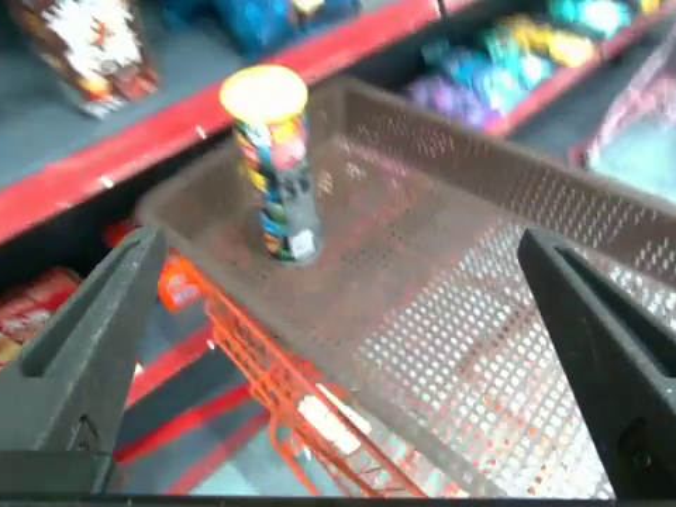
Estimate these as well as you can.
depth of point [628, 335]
That's 8.9 cm.
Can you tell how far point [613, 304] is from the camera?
9.8 cm, roughly.
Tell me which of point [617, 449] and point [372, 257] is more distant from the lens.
Farther: point [372, 257]
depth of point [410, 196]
Depth: 58.6 cm.
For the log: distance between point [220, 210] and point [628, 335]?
Around 50.8 cm, point to point.
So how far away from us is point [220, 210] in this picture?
About 55.1 cm from the camera.
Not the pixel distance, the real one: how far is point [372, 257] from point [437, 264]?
Around 7.4 cm, point to point.
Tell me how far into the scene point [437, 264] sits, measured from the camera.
Looks like 53.2 cm.
